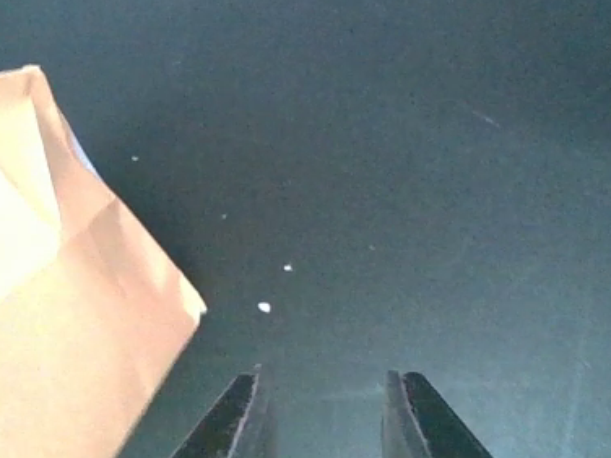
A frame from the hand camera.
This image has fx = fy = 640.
Would you say pixel (111, 69) lies more than 20 centimeters from where the camera is? (yes/no) -> yes
I'm trying to tell which is farther from the camera, pixel (124, 293) or pixel (106, 73). -> pixel (106, 73)
What depth does the camera see pixel (556, 457) at (cm)? -> 19.3 centimeters
Estimate the distance between the camera and pixel (278, 345). Report lengths in cm. -> 23.1 centimeters
Say the depth of pixel (447, 317). Report lengths in cm. -> 20.4 centimeters
I want to know how far pixel (121, 263) is from the camera. Report lengths in cm. -> 19.3 centimeters
